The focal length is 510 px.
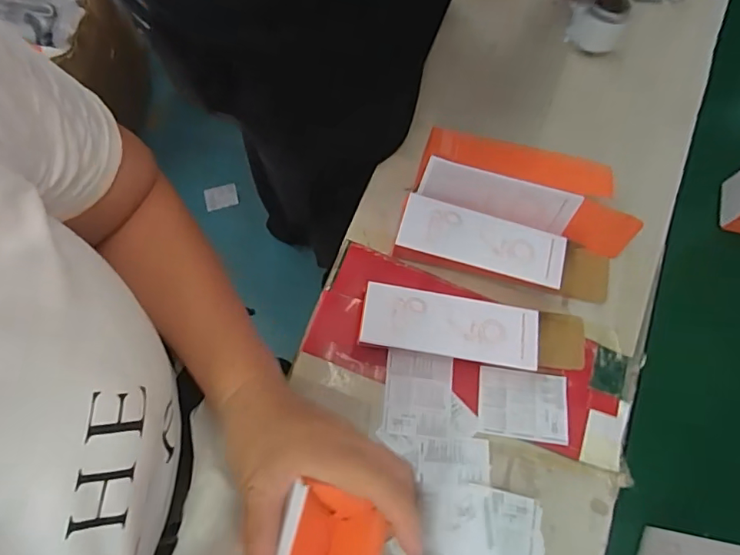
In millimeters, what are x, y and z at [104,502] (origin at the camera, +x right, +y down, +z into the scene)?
(-107, 91, 197)

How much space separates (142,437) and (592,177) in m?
0.53

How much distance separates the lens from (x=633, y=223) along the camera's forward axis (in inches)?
22.96

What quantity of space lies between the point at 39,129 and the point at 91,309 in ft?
0.30

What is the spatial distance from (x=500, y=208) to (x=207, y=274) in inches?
14.09

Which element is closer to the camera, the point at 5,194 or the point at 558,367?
the point at 5,194

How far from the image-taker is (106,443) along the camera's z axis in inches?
7.76

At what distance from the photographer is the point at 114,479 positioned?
200 mm

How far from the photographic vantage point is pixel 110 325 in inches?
8.25

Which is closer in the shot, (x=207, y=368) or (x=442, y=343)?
(x=207, y=368)

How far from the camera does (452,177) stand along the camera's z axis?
0.58 m

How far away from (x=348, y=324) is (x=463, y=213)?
174 millimetres

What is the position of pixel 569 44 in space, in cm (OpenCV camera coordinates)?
(26.5, -31.3, 71.8)

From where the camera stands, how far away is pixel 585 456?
538mm

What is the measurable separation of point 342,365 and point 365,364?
0.03 m

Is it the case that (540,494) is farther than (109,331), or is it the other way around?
(540,494)

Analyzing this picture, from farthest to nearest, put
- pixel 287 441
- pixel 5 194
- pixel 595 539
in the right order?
pixel 595 539
pixel 287 441
pixel 5 194

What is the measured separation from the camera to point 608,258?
0.62m

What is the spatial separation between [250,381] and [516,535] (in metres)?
0.33

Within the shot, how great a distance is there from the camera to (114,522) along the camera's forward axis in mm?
201

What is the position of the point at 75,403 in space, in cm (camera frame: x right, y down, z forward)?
(-11.3, 4.9, 18.8)

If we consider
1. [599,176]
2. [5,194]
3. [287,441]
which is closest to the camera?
[5,194]

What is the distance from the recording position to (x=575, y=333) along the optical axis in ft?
1.89
